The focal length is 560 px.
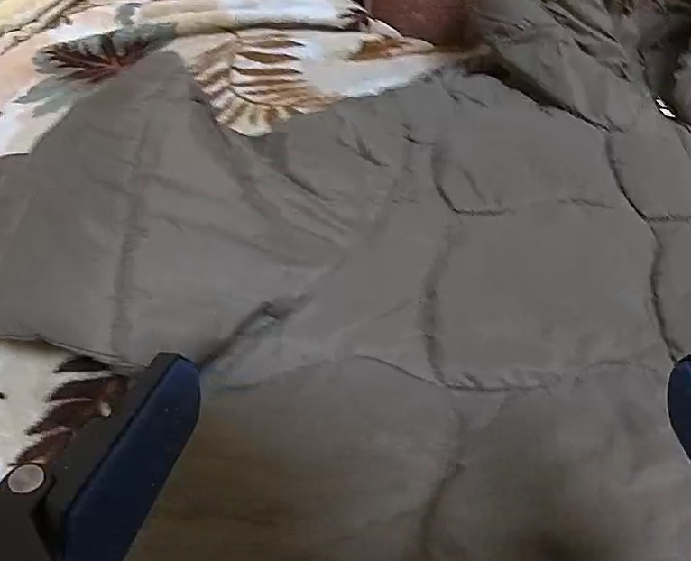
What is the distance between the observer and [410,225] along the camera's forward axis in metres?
0.254

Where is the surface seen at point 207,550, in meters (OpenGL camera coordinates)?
(-0.046, -0.086, -0.158)

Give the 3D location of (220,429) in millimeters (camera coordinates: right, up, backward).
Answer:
(-45, -54, -191)

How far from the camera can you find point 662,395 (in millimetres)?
179

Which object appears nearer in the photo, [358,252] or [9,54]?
[358,252]

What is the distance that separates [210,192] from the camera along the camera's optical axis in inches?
8.85

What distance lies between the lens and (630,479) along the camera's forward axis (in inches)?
6.23

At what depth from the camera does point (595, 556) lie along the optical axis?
0.467 ft

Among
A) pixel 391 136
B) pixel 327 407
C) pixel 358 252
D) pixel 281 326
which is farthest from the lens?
pixel 391 136

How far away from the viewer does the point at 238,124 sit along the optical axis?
1.256 ft

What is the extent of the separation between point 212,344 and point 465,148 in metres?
0.173

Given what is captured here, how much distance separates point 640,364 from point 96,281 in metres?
0.210

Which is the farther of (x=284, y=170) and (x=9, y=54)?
(x=9, y=54)

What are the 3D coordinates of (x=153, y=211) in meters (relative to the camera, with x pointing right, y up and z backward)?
(-0.078, 0.025, -0.214)

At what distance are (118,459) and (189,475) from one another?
4.05 inches

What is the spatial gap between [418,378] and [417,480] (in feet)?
0.132

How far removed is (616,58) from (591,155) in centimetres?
10.2

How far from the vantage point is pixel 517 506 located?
0.159m

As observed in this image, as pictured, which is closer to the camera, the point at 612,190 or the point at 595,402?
the point at 595,402

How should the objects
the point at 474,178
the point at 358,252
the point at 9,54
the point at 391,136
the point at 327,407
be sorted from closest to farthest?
the point at 327,407 < the point at 358,252 < the point at 474,178 < the point at 391,136 < the point at 9,54

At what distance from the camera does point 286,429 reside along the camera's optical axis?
187 mm

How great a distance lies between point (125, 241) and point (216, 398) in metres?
0.069

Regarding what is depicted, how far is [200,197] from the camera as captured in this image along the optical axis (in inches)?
8.73
